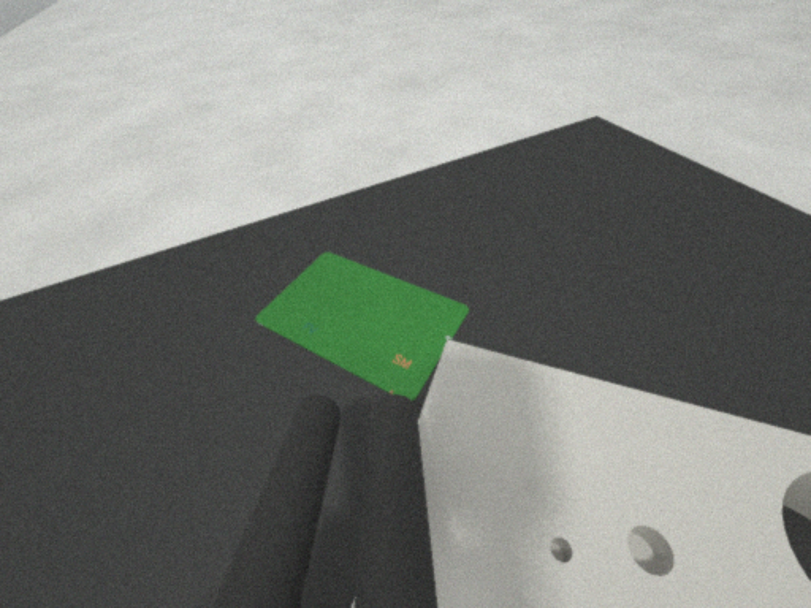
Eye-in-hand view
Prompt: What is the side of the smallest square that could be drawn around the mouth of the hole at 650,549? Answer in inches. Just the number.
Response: 0.4

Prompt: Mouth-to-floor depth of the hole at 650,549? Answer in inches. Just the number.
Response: 0.3

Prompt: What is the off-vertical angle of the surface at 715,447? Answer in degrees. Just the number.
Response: 90

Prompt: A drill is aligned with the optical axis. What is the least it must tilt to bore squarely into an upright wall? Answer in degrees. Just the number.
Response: 49

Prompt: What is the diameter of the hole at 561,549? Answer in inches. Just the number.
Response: 0.2

